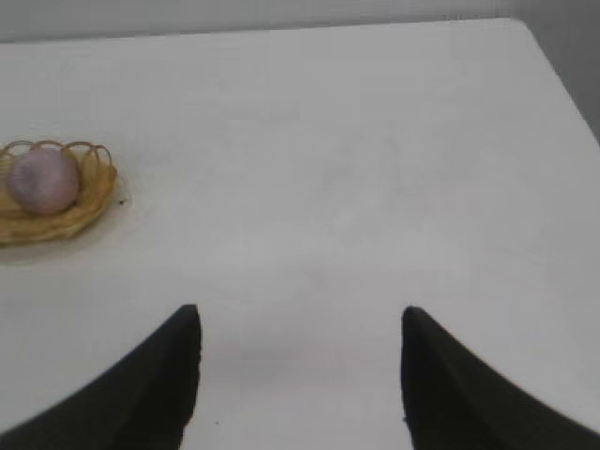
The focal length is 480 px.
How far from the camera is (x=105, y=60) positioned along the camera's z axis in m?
0.654

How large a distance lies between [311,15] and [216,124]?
9.90 inches

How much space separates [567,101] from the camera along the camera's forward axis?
0.538m

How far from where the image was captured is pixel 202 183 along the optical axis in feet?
1.613

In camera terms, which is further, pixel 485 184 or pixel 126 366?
pixel 485 184

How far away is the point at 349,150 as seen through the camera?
1.673 feet

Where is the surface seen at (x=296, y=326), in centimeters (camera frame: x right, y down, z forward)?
(-0.5, 8.9, 38.1)

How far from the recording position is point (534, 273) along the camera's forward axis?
15.69 inches

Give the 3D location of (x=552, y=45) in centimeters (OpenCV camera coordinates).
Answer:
(34.1, -23.2, 66.3)

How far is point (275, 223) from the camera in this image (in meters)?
0.451

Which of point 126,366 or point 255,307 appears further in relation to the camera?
point 255,307

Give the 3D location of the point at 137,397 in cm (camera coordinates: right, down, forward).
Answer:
(-2.7, 3.0, 7.9)

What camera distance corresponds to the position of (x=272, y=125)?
54.6 cm

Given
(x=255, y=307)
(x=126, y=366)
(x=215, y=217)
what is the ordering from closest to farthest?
(x=126, y=366) → (x=255, y=307) → (x=215, y=217)

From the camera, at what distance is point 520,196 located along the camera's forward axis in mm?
454

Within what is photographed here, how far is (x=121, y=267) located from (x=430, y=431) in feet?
1.245

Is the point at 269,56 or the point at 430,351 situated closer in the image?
the point at 430,351

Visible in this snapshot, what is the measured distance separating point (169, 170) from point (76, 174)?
0.088 metres

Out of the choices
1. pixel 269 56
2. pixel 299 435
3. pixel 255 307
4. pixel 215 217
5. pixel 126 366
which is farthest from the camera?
pixel 269 56

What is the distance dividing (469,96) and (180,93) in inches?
13.55

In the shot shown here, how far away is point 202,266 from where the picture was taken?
1.392ft

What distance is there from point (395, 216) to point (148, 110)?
0.325 metres

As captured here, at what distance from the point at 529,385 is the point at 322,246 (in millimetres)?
190
